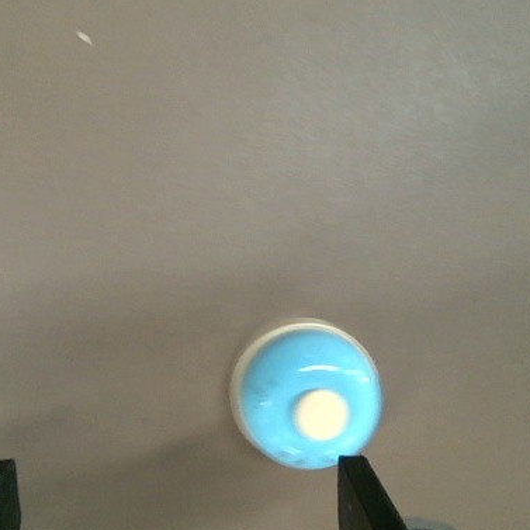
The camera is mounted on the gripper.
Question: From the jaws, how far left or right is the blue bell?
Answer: Should be 4.8 cm to the right.

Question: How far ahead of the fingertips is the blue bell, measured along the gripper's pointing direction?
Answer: Around 5.1 cm forward.

